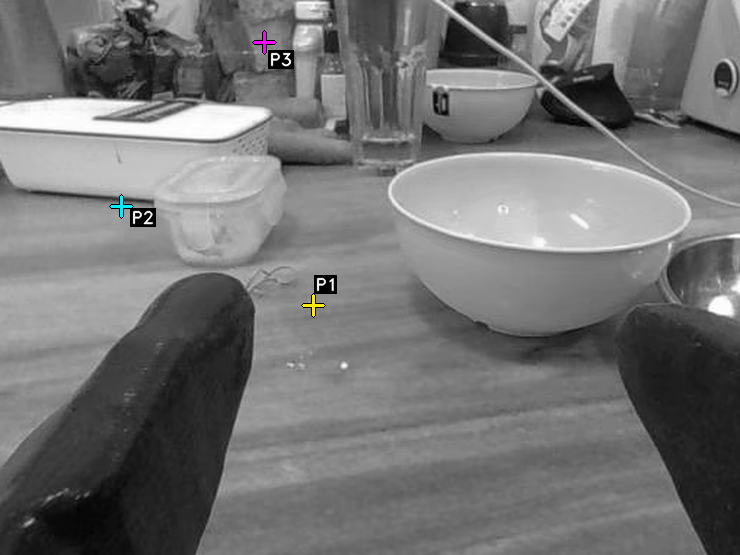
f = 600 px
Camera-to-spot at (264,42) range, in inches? 25.3
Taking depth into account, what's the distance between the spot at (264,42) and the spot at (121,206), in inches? 11.1
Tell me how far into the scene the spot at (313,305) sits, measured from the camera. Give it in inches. 12.2
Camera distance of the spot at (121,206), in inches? 17.9
